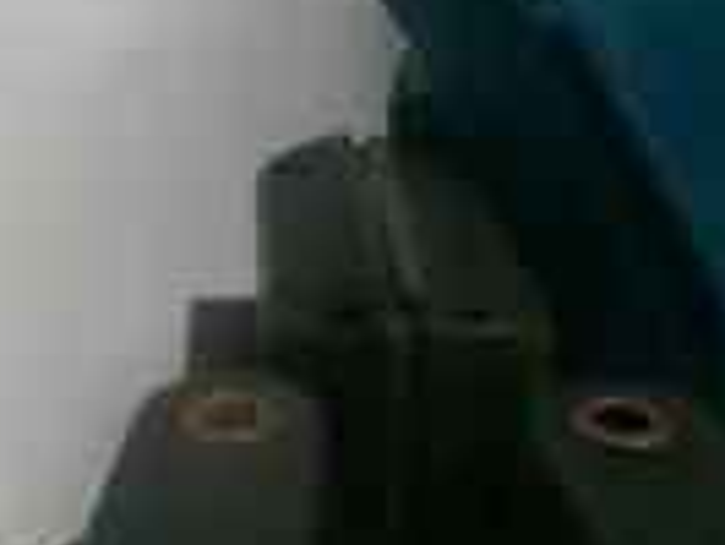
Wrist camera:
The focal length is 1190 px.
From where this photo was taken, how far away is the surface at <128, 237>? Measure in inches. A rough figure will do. 5
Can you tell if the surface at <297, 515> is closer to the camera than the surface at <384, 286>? yes
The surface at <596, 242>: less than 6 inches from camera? yes
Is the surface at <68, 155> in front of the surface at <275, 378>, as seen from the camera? no
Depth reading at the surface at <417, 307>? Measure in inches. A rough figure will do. 3
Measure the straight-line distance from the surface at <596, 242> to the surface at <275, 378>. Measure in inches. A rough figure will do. 1
